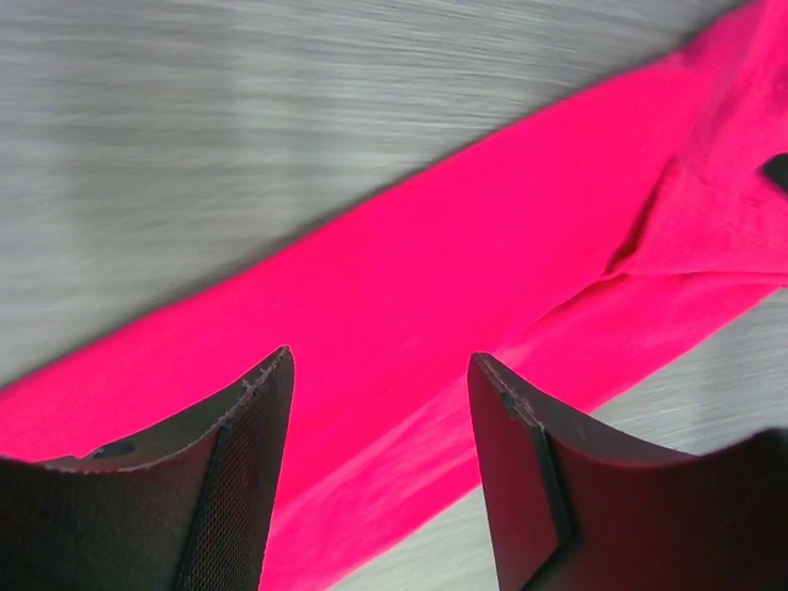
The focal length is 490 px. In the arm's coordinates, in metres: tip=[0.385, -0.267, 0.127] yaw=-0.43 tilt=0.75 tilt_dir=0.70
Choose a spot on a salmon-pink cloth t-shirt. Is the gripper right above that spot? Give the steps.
Salmon-pink cloth t-shirt: at (592, 239)
Where the gripper would land: (307, 293)
Offset right in the image ~ 0.181 m
Offset up in the image ~ 0.021 m
Image right, in the arm's axes = (cos(yaw), sin(yaw)) = (cos(-0.43), sin(-0.43)) = (0.909, -0.417)
Image up, in the arm's axes = (-sin(yaw), cos(yaw)) = (0.417, 0.909)
Move = offset right * image right + offset up * image up = 0.181 * (0.909, -0.417) + 0.021 * (0.417, 0.909) = (0.173, -0.056) m
Target = tip + move = (0.385, -0.267) + (0.173, -0.056) = (0.558, -0.323) m
Length of the move = sqrt(0.173**2 + (-0.056)**2) = 0.182 m
Lined up (within 0.02 m)? 0.182 >= 0.02, so no
